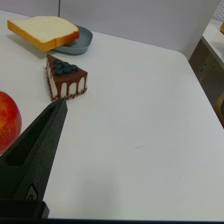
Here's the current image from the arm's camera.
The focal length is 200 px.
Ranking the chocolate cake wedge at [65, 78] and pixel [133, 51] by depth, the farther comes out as pixel [133, 51].
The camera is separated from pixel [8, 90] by 36.4 cm.
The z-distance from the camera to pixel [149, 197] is 27.6 cm.
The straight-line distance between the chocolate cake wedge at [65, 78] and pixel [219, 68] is 86.7 cm.
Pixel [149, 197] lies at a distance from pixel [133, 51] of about 42.0 cm.
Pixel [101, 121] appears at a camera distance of 36.0 cm.
